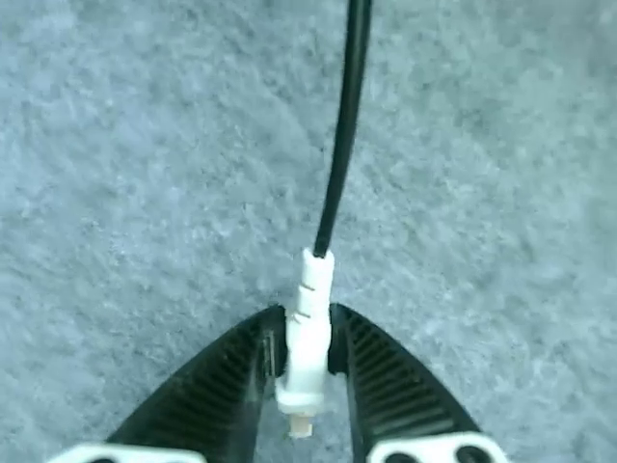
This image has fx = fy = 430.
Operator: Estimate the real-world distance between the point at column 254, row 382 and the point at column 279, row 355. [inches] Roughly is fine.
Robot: 1 inch
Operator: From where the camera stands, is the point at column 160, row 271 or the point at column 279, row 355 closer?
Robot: the point at column 279, row 355
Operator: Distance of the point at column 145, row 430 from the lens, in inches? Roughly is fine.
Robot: 3 inches
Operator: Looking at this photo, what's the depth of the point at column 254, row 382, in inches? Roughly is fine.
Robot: 4 inches
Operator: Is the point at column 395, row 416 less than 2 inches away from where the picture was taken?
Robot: no
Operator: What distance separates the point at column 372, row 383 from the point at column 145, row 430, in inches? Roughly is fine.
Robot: 2 inches
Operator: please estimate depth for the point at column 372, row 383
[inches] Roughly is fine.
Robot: 4 inches
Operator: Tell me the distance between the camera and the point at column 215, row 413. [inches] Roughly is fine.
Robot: 3 inches
